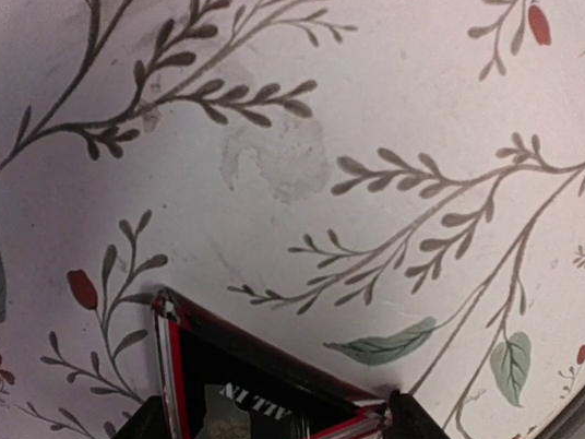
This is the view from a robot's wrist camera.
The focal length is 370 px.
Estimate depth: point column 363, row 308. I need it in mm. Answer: approximately 86 mm
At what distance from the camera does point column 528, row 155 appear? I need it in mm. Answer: approximately 78 mm
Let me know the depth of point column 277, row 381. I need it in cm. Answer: approximately 8.4 cm
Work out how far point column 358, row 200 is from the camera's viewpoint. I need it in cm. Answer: approximately 8.0 cm
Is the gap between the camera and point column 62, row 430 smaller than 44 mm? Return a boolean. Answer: false
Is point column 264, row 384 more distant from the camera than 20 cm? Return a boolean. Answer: false
